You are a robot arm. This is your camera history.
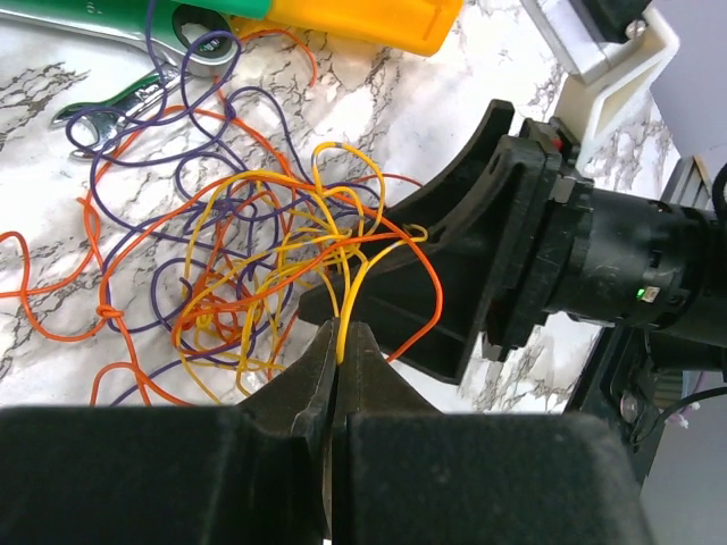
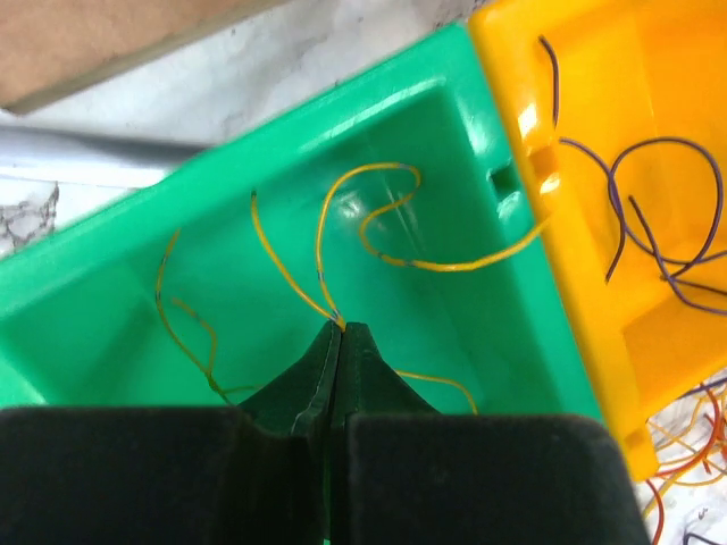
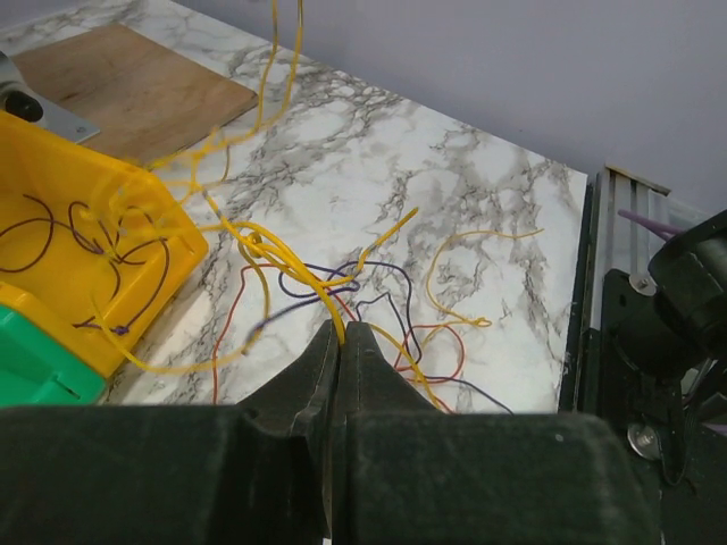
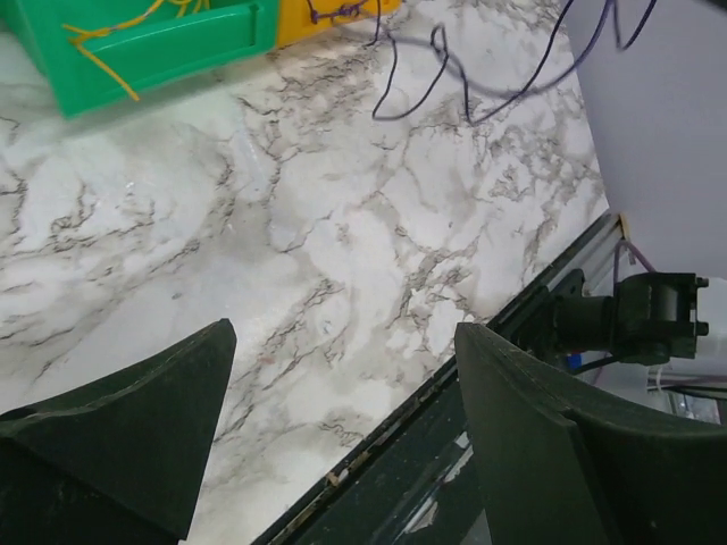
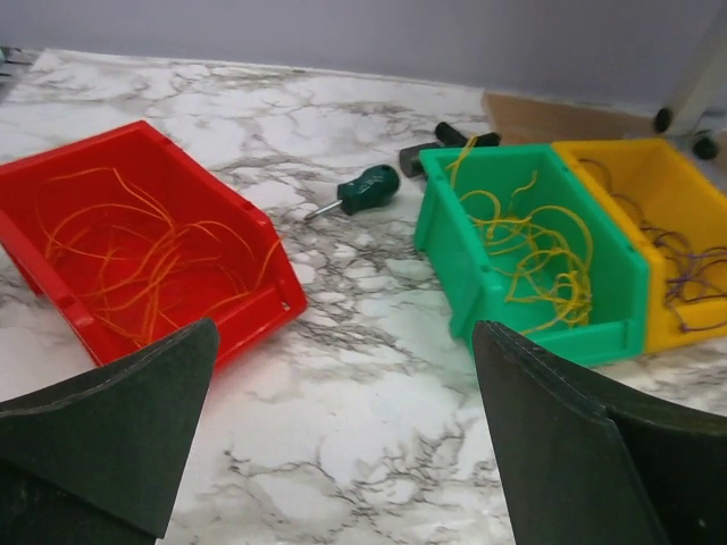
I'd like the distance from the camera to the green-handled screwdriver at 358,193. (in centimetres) About 39.3 cm.
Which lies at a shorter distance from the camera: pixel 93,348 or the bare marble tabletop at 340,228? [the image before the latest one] Pixel 93,348.
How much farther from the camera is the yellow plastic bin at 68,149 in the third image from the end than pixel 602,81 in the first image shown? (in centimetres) 14.7 cm.
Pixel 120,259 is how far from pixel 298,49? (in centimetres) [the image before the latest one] About 18.9 cm.
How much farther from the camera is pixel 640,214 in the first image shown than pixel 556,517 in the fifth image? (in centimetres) 8.5 cm.
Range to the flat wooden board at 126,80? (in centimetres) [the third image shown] About 48.8 cm.
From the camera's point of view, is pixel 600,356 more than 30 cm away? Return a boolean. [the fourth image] True
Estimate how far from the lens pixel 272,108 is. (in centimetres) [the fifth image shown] About 50.7 cm.
